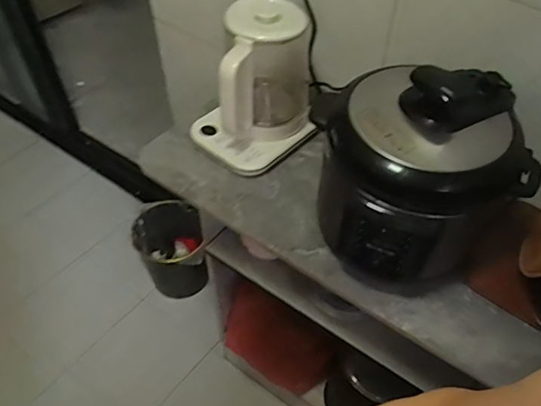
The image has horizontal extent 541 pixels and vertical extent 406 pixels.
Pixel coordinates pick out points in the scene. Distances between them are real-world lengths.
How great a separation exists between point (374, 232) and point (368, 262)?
2.49 inches

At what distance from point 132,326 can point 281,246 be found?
3.272 ft

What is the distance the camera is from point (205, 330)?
61.40 inches

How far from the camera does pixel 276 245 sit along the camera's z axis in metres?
0.797

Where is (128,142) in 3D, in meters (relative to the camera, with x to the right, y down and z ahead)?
(-0.642, -0.270, 2.290)

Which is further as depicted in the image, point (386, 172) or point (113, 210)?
point (113, 210)

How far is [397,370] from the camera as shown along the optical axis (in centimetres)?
85.3

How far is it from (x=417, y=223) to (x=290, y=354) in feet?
2.284

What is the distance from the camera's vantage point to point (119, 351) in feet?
5.172

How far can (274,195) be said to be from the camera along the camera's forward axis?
87.2cm

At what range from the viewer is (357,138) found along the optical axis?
609 mm

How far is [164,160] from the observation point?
2.965 ft

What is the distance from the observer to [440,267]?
0.722 metres

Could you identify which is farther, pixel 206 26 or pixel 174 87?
pixel 174 87

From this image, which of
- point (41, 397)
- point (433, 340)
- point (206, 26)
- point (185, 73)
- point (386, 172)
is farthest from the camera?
point (41, 397)

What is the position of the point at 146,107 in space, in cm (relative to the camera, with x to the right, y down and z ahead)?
(-54.0, -41.7, 221.5)

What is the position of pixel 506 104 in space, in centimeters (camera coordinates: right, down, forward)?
(31.8, -13.3, 63.6)

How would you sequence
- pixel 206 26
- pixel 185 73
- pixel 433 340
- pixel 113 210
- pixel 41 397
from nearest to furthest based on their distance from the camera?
pixel 433 340, pixel 206 26, pixel 185 73, pixel 41 397, pixel 113 210

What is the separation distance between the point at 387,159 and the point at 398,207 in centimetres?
6.2

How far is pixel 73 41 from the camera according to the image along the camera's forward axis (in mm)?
2045

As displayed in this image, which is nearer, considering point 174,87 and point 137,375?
point 174,87

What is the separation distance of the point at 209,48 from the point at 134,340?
954 mm

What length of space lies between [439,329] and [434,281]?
79 mm
